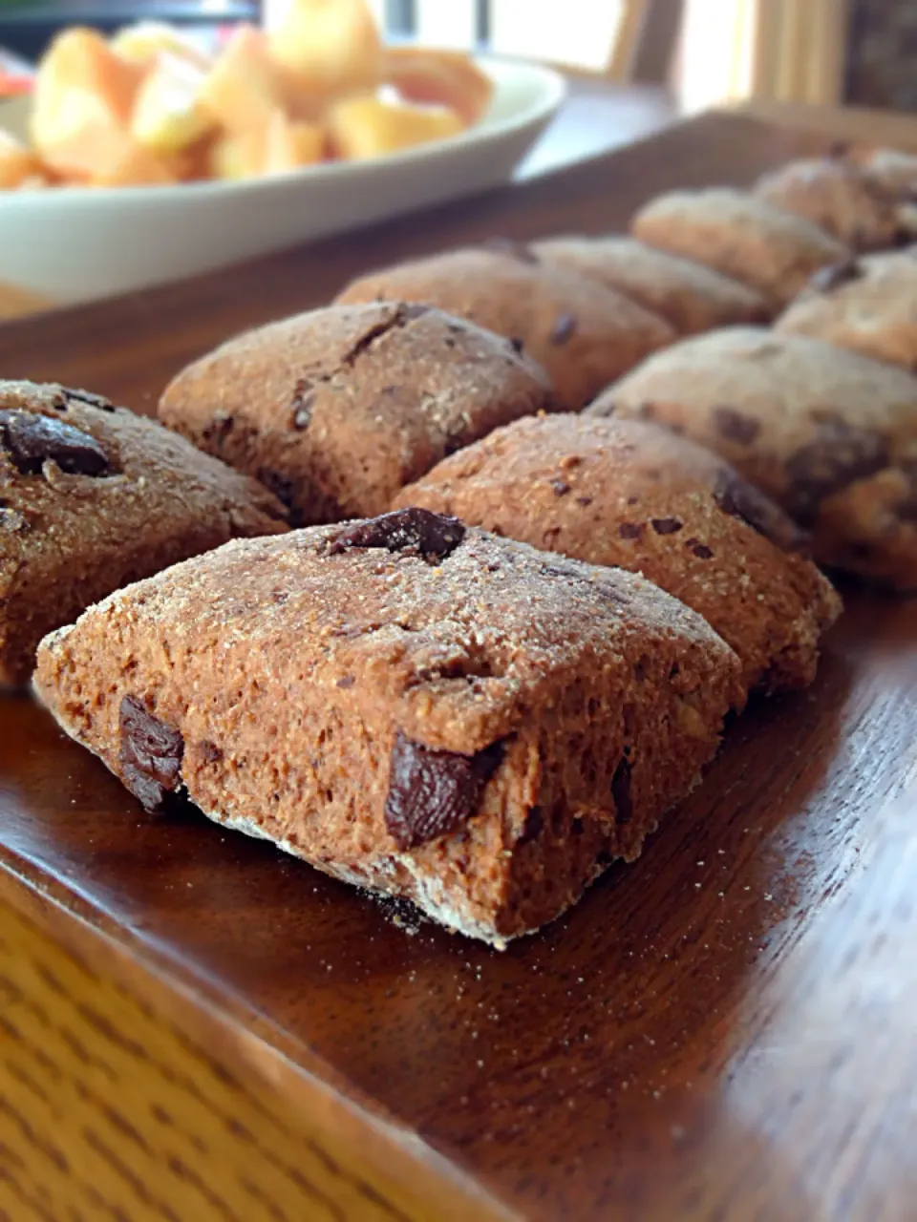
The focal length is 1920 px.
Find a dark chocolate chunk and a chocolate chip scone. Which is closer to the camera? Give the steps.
Dark chocolate chunk: at (404, 533), depth ≈ 20.7 cm
Chocolate chip scone: at (407, 705), depth ≈ 18.2 cm
Comparison: 18.2 < 20.7
Closer: chocolate chip scone
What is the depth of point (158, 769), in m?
0.197
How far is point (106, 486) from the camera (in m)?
0.218
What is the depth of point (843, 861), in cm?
19.6
